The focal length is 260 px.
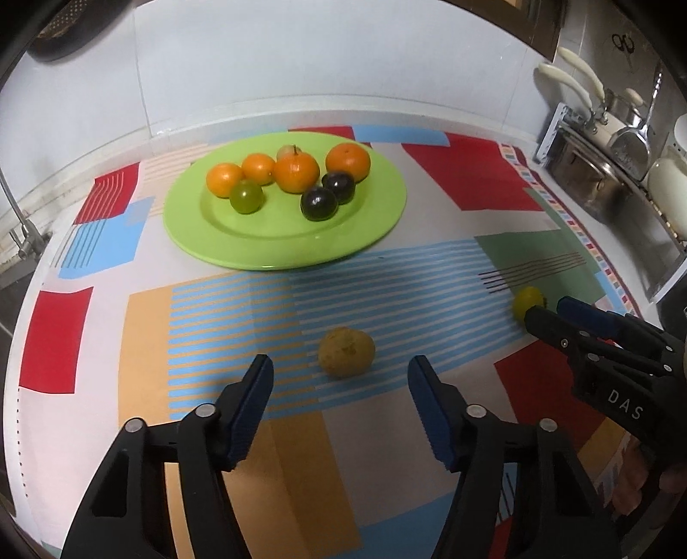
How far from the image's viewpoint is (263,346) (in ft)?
0.47

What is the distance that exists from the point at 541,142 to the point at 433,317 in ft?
1.79

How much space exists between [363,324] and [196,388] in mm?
106

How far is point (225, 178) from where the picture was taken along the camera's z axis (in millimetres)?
196

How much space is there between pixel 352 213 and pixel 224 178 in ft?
0.38

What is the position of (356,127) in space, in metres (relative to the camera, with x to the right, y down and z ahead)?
(0.021, -0.224, 0.310)

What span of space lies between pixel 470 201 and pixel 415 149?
119mm

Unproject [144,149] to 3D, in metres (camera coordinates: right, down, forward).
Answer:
(-0.260, -0.188, 0.238)

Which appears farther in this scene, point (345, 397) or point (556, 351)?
point (556, 351)

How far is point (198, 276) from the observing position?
169mm

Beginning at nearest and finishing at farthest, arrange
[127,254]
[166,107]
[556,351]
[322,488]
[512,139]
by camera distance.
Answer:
1. [322,488]
2. [556,351]
3. [127,254]
4. [166,107]
5. [512,139]

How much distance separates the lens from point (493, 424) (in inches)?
2.53

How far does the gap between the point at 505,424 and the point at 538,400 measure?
0.11 metres

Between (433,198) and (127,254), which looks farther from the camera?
(433,198)

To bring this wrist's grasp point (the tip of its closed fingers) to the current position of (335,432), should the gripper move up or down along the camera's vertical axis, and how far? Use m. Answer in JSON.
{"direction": "down", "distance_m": 0.037}

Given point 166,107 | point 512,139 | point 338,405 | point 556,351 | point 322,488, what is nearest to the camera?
point 322,488

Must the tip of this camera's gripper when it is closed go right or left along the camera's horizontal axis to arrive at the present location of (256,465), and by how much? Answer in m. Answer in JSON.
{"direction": "left", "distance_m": 0.041}

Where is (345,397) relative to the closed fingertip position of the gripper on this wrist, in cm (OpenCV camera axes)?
(0.3, 2.1, 0.1)

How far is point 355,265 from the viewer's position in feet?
0.61

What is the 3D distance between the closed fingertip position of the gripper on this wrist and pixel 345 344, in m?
0.01

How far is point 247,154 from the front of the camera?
0.25 meters

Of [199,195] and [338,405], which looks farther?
[199,195]

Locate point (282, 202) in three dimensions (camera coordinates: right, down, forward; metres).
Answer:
(-0.050, -0.077, 0.215)

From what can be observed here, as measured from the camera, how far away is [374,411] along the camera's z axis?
0.421 ft

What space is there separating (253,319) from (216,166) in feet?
0.48

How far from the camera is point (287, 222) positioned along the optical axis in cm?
20.0

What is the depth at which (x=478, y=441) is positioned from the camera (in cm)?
5.9
